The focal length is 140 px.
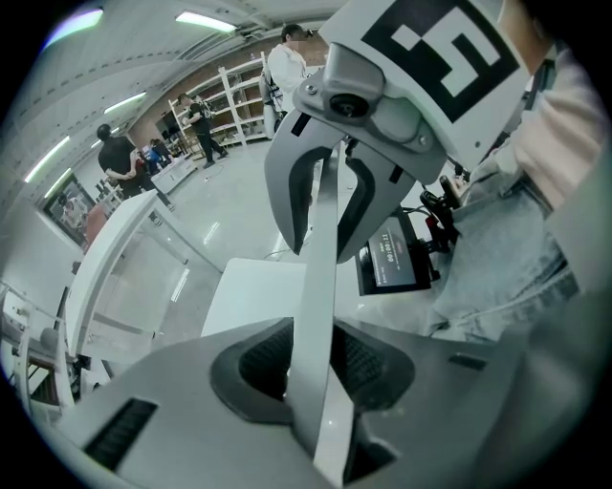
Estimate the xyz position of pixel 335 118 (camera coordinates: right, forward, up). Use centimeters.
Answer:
(1.6, 6.7, 7.5)

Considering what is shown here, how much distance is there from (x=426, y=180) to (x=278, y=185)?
0.323 ft

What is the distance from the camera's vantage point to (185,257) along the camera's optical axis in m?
1.210

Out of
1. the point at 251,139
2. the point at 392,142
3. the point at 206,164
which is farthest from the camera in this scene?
the point at 251,139

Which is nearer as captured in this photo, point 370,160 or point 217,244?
point 370,160

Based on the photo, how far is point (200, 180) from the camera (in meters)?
2.181

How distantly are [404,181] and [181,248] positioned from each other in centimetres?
190.1

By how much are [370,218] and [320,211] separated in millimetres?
40

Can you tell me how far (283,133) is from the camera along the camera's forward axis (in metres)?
0.076

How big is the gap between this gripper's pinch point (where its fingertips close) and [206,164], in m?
3.834

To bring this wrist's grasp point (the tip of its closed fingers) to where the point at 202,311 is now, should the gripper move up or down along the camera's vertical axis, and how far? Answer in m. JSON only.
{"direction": "down", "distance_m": 0.452}

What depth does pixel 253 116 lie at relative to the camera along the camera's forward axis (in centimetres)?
280.4

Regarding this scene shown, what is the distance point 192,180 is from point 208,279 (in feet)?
8.238

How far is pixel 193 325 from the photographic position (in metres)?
0.836

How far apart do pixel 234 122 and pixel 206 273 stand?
150.11 inches

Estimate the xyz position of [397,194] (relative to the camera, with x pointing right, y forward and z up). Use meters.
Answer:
(0.059, 0.084, 0.034)

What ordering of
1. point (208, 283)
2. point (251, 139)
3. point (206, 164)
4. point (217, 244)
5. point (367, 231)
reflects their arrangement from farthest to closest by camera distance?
point (251, 139)
point (206, 164)
point (217, 244)
point (208, 283)
point (367, 231)

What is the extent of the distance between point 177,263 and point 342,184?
203.3cm

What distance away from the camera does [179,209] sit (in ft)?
5.662

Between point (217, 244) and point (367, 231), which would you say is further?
point (217, 244)

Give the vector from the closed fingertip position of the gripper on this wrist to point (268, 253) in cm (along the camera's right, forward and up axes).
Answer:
(-33.0, 103.3, -0.9)

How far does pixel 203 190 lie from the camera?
75.67 inches

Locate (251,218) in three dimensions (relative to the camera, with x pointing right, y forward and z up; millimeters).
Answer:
(-584, 1405, 286)

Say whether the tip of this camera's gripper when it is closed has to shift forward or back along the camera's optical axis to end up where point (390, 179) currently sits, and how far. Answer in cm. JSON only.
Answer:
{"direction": "back", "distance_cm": 2.8}

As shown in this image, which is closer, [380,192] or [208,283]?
[380,192]

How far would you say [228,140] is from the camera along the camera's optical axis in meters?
3.102

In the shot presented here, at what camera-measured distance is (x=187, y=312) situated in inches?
35.12
